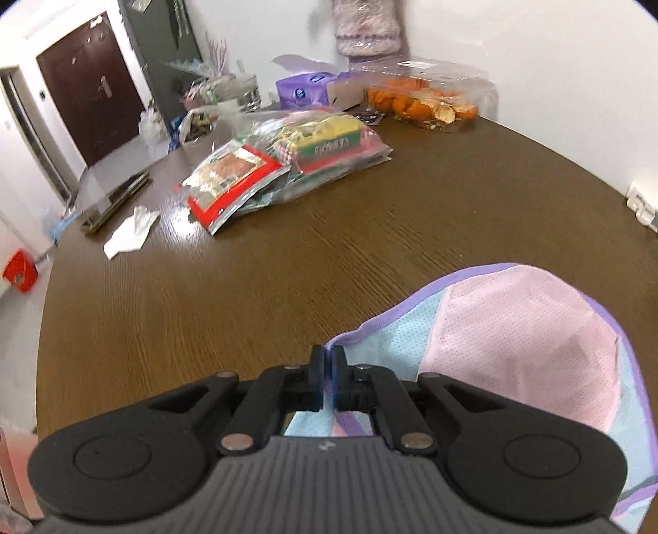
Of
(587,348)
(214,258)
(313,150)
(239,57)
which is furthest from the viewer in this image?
(239,57)

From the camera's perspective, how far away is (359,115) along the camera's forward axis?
482 mm

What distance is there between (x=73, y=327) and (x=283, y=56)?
579 millimetres

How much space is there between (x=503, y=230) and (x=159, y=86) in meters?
3.015

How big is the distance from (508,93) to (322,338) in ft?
1.602

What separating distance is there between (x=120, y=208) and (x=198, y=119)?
21.7cm

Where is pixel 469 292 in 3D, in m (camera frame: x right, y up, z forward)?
(0.111, -0.012, 0.227)

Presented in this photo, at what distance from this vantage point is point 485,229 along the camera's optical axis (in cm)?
27.4

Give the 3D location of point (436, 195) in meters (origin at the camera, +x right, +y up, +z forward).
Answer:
(0.118, 0.091, 0.316)

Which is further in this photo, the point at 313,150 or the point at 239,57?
the point at 239,57

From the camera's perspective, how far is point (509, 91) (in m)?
0.372

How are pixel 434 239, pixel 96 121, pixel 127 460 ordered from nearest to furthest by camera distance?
pixel 127 460 → pixel 434 239 → pixel 96 121

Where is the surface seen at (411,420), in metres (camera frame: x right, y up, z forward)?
(0.019, -0.033, 0.064)

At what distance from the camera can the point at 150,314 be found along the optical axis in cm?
28.1

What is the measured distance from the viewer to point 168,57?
77.09 inches

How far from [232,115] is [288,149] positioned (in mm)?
163

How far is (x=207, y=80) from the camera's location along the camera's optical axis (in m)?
1.637

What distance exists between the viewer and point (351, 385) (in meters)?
0.093

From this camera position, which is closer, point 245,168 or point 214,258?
point 214,258

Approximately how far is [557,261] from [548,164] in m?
0.199

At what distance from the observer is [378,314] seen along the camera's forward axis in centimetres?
23.8

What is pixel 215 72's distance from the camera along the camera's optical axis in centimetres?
174.0

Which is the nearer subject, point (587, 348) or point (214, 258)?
point (587, 348)
